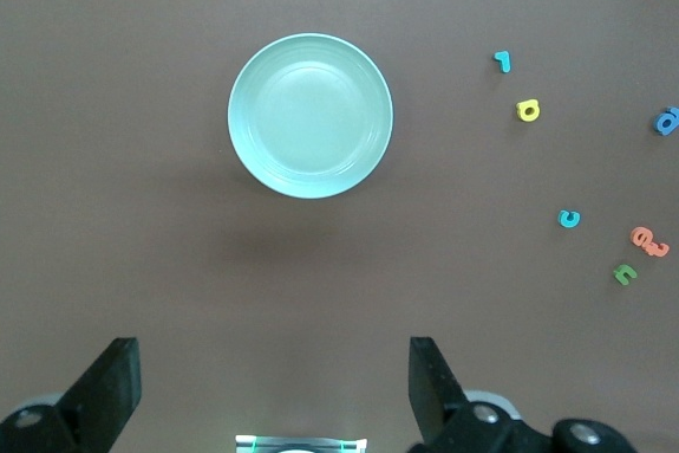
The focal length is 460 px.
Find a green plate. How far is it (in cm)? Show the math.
Position in the image: (309, 107)
Edges: (252, 57), (367, 173)
Apparent span = sqrt((367 - 252)^2 + (173 - 57)^2) = 163 px
True span ≈ 19.6 cm
Distance from the camera = focal length * true span / apparent span = 460 * 19.6 / 163 = 55.3 cm
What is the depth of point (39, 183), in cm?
58.9
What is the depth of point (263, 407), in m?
0.66
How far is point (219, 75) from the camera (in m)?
0.56
